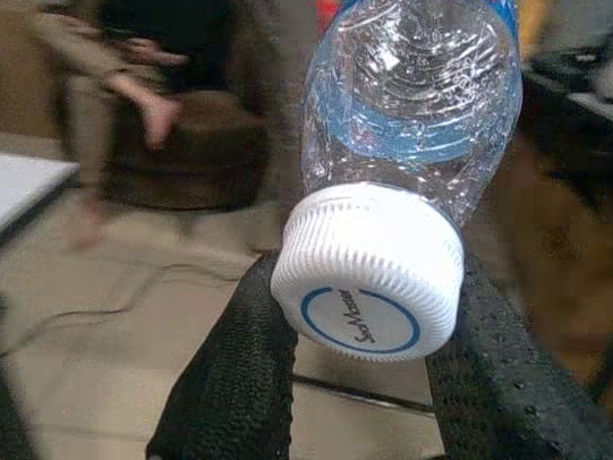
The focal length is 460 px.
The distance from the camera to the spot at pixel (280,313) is 7.5 centimetres.
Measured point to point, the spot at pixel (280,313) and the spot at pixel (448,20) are 7.4 centimetres apart.
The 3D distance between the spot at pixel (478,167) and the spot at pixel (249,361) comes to 6.0 centimetres.
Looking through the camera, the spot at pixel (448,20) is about 10.1 centimetres away.
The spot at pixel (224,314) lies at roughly 7.6 centimetres from the camera.
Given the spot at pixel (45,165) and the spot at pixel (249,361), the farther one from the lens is the spot at pixel (45,165).
